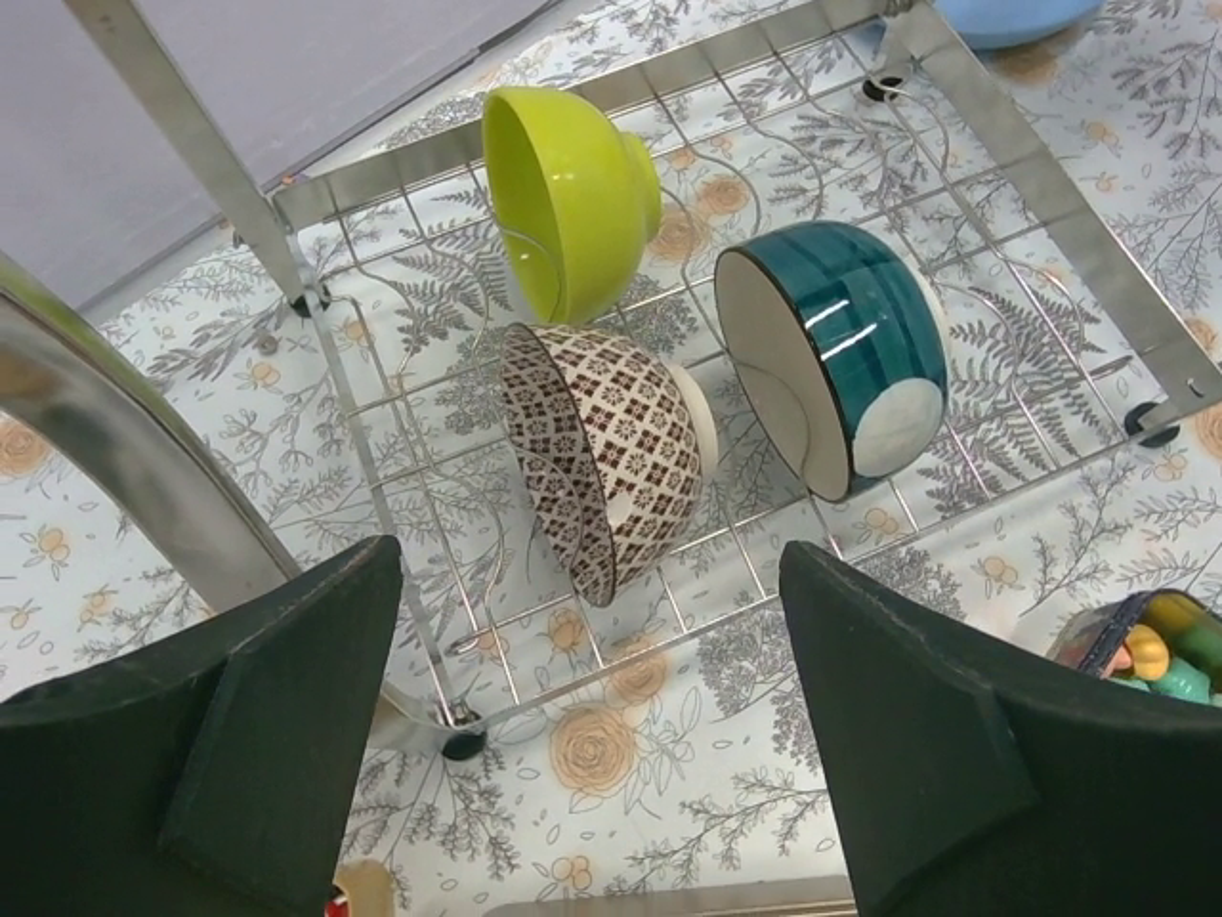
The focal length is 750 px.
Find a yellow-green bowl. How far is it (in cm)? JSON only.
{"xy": [575, 182], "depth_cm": 30.0}
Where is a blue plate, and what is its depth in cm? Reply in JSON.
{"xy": [1003, 33], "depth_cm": 47.1}
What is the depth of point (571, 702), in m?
0.350
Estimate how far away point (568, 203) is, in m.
0.300
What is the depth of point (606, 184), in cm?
30.7
